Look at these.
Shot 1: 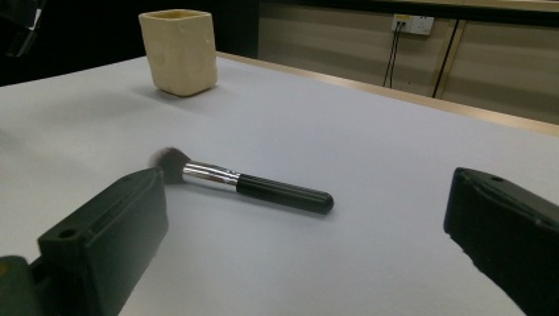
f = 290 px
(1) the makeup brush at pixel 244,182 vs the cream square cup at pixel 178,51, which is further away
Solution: The cream square cup
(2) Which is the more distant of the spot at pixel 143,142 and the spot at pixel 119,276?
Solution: The spot at pixel 143,142
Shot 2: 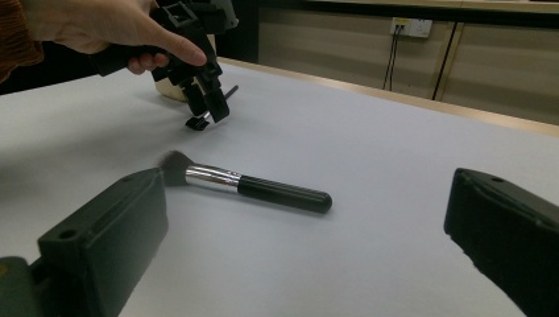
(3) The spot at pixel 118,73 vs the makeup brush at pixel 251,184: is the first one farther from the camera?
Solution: Yes
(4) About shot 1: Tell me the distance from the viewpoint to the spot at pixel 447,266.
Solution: Around 0.189 m
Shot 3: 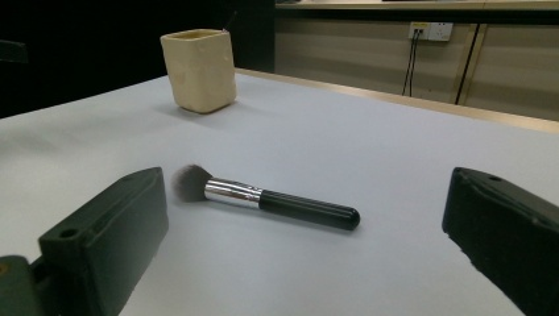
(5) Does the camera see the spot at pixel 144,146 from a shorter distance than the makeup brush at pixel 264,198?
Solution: No
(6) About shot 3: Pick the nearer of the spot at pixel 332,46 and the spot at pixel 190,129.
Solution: The spot at pixel 190,129
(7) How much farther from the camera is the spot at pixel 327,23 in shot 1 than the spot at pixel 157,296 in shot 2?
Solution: 1.317 m
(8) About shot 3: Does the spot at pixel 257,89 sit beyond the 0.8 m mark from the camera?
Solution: No
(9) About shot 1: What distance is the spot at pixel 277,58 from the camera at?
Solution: Around 1.760 m
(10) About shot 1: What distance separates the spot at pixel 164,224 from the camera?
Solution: Around 0.081 m
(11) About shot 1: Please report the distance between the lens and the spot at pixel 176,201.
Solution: Around 0.241 m
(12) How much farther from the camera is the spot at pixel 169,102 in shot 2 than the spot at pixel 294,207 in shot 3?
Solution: 0.211 m
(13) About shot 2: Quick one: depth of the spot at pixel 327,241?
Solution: Around 0.211 m
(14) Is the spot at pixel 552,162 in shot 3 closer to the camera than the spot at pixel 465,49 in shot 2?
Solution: Yes
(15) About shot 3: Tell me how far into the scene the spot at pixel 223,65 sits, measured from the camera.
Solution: Around 0.422 m
